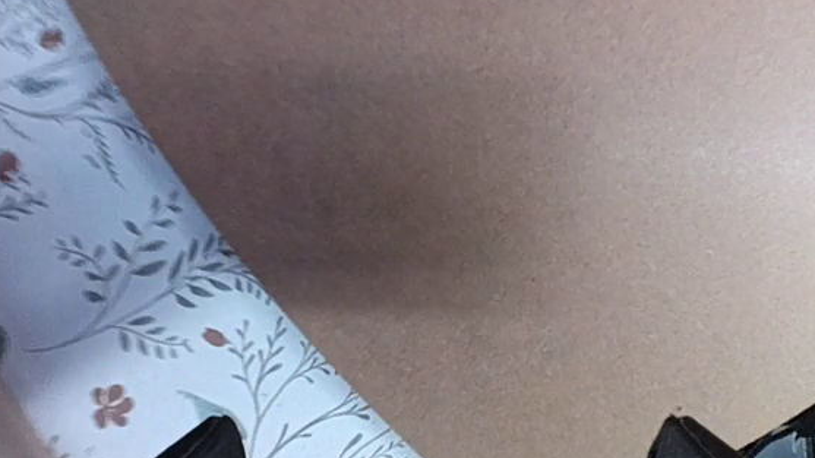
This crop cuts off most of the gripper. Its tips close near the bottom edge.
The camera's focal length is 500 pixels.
* **jaw alignment to the brown board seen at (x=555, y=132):** right 3.0 centimetres / up 4.5 centimetres
* **the brown board camera distance:** 13.8 centimetres
